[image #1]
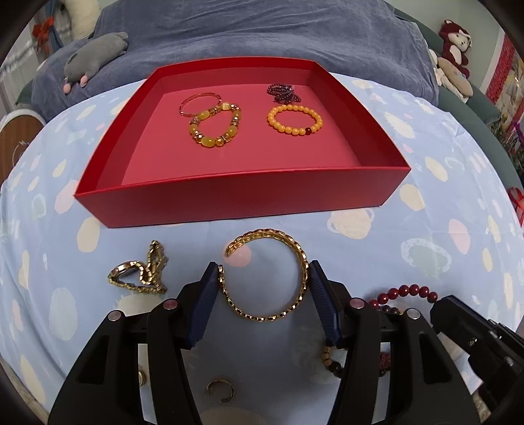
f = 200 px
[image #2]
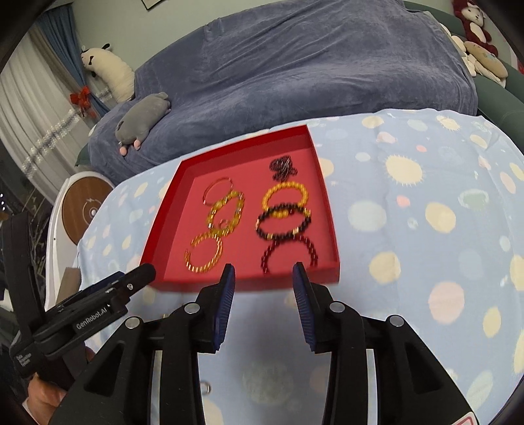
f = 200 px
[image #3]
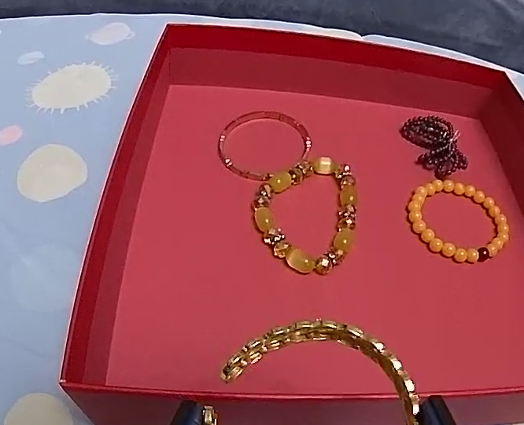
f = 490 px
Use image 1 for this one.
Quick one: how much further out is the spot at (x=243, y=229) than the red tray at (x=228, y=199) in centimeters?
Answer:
2.1 centimeters, approximately.
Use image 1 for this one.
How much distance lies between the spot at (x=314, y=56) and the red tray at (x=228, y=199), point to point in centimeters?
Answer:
Around 82.6 centimeters.
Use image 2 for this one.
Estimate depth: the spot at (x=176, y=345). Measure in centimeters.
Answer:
The camera is 5.5 centimeters from the spot at (x=176, y=345).
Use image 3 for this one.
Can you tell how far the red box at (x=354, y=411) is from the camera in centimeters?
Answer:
That's 15.4 centimeters.
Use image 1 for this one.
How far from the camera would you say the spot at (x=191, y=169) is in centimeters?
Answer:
Looks like 16.8 centimeters.
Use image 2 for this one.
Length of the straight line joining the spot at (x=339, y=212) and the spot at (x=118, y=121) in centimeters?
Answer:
Roughly 144.1 centimeters.
